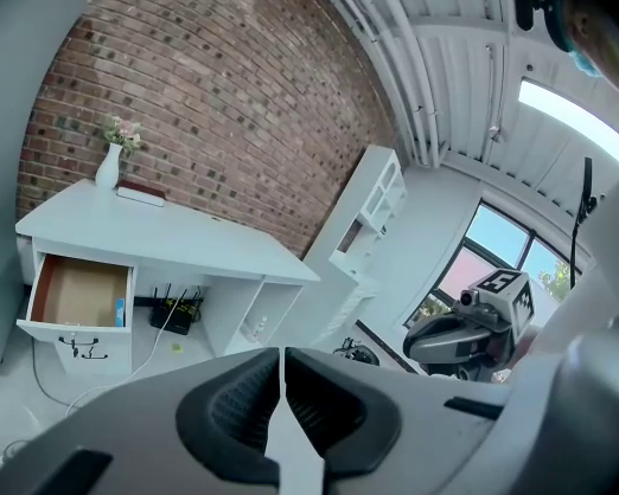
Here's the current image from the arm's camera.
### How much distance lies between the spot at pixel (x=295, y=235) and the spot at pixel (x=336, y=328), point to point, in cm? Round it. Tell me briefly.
115 cm

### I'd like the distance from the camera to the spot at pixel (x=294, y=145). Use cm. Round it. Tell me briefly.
Looks like 135 cm.

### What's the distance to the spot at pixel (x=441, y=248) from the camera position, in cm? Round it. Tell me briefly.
Close to 252 cm.

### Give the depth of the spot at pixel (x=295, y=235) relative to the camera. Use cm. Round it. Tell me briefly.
It's roughly 185 cm from the lens.

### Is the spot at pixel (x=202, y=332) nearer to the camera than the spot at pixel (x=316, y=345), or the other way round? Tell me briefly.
The spot at pixel (x=202, y=332), I think.

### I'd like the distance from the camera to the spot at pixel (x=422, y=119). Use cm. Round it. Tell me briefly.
It's roughly 187 cm from the lens.

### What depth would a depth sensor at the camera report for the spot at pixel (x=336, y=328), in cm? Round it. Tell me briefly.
194 cm from the camera.

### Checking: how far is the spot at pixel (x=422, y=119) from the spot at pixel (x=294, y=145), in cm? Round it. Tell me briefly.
I'd say 181 cm.

